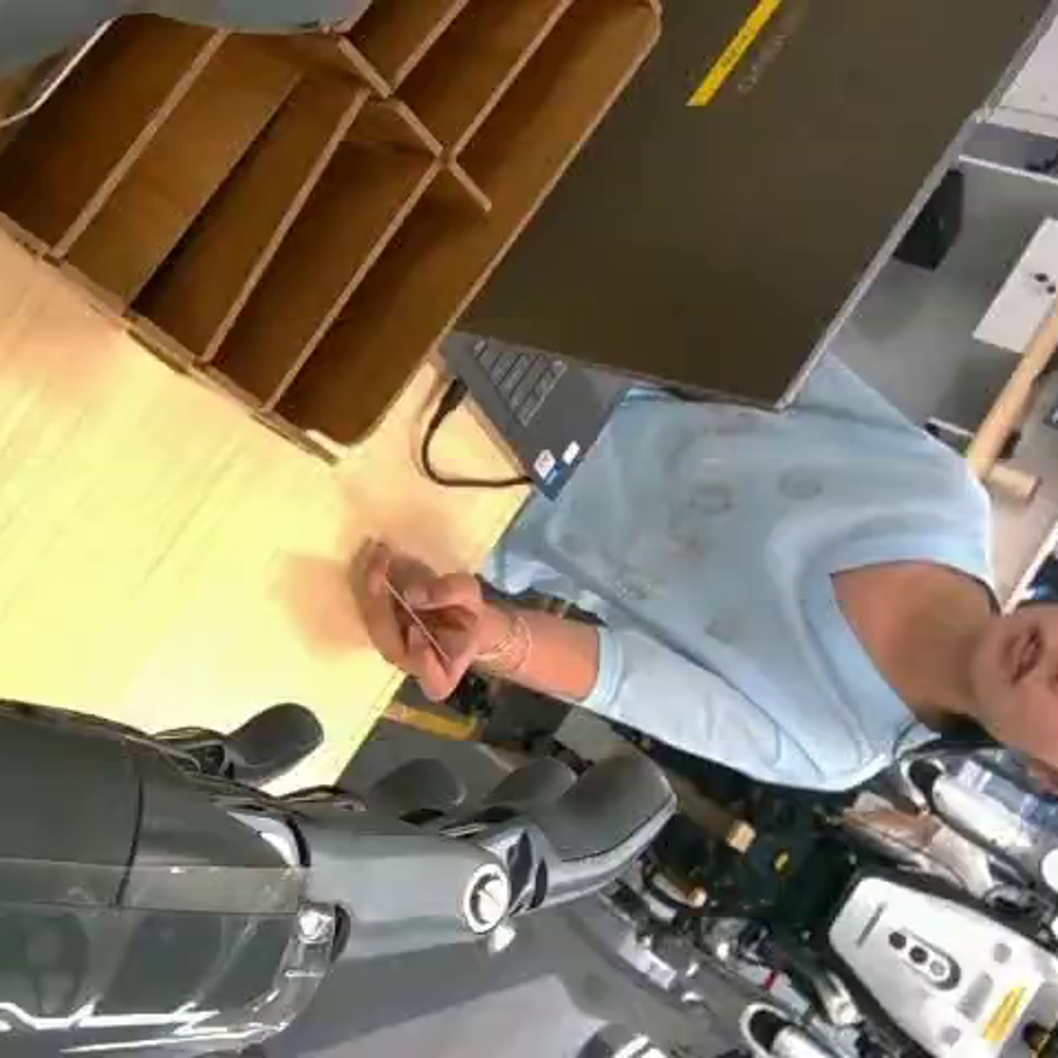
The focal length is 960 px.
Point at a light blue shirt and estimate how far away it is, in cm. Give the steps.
Pixel: (728, 501)
Endpoints: (641, 728), (894, 408)
Apparent size = √((894 - 641)² + (728 - 408)²) = 408 px
True size ≈ 41.3 cm
Distance from the camera = focal length · true size / apparent size = 960 · 41.3 / 408 = 97.2 cm
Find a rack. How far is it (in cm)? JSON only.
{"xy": [278, 188], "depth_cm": 30.1}
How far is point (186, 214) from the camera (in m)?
0.293
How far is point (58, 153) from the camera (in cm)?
29.6
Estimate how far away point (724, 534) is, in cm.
96.8
